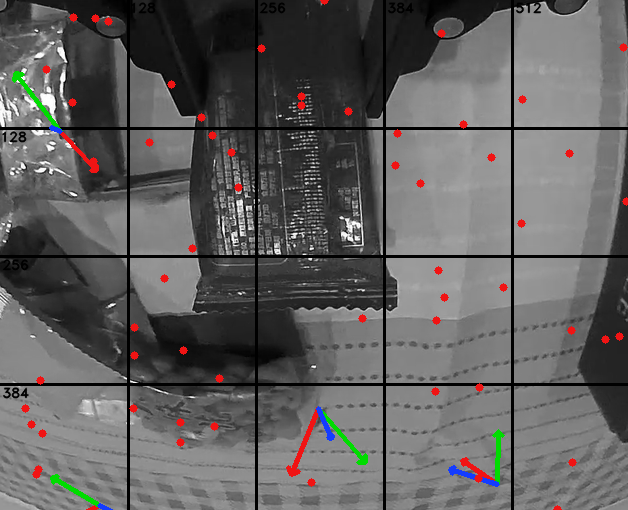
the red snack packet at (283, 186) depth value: 10cm
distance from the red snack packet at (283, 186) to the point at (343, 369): 10cm
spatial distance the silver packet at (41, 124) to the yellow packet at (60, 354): 8cm
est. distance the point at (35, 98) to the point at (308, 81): 8cm
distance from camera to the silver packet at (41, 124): 10cm
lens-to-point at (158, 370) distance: 14cm
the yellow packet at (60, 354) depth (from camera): 12cm
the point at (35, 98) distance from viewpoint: 10cm
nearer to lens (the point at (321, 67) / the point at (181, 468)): The point at (321, 67)
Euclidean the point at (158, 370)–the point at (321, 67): 12cm
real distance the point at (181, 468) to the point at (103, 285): 14cm
